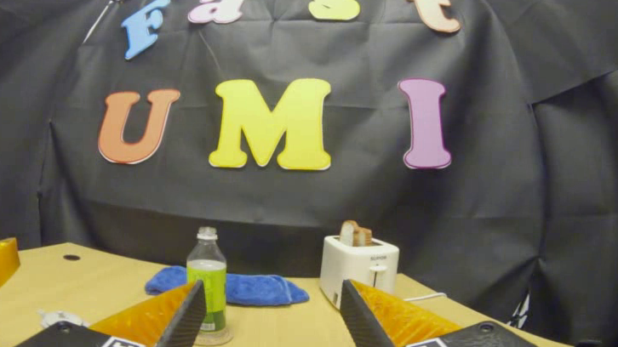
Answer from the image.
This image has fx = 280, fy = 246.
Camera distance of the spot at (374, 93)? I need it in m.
0.792
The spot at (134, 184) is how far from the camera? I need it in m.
0.741
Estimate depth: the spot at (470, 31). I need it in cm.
80.1
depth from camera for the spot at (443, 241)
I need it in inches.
28.4
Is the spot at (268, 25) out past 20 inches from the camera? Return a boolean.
true
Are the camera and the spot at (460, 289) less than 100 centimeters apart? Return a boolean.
true
